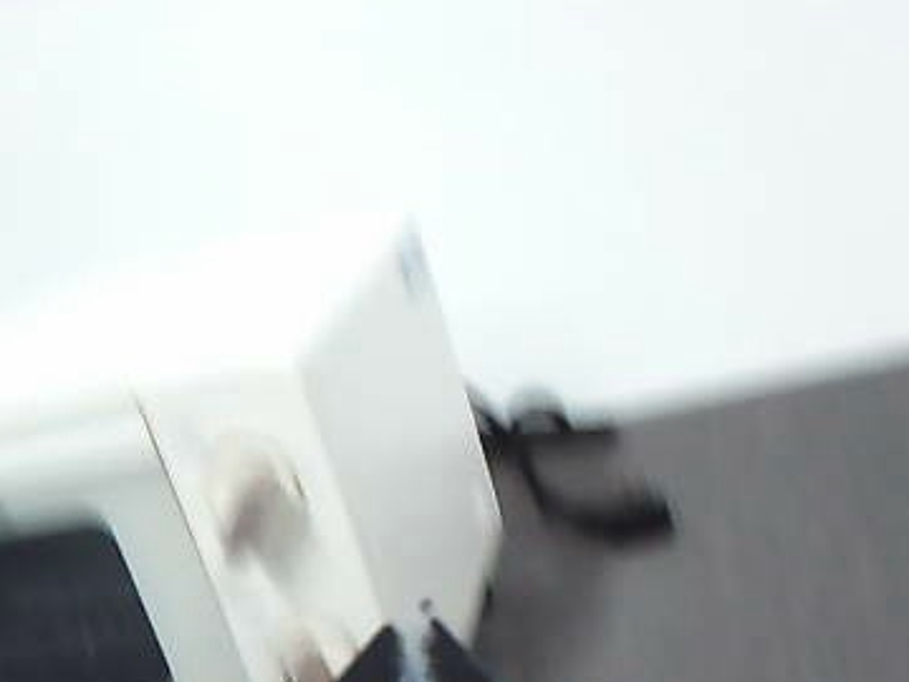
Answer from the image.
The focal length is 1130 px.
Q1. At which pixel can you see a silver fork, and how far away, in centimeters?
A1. No silver fork in view, so I can't say.

